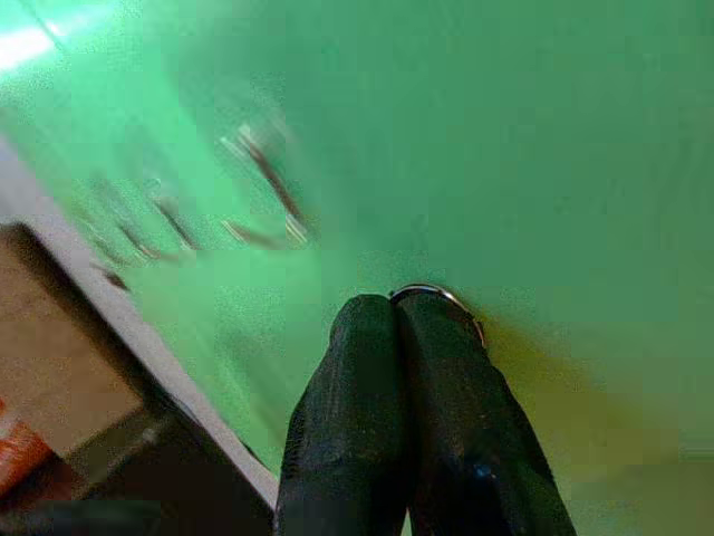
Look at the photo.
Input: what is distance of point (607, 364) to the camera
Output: 7.9 cm
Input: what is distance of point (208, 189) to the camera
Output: 14.6 cm
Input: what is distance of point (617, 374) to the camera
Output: 7.9 cm
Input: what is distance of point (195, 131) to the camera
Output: 12.9 cm
